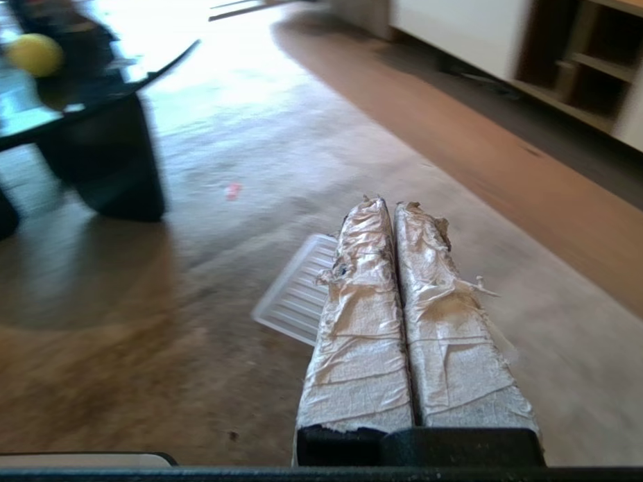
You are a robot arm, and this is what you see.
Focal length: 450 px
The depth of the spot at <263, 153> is 136.7 cm.
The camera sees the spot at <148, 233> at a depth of 115.5 cm.
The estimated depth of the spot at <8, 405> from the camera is 85.8 cm.
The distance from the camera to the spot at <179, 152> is 140.4 cm.
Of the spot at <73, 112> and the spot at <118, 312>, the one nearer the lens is the spot at <73, 112>.
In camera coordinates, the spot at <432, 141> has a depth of 136.2 cm.
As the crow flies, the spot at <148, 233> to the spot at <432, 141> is 85.7 cm.
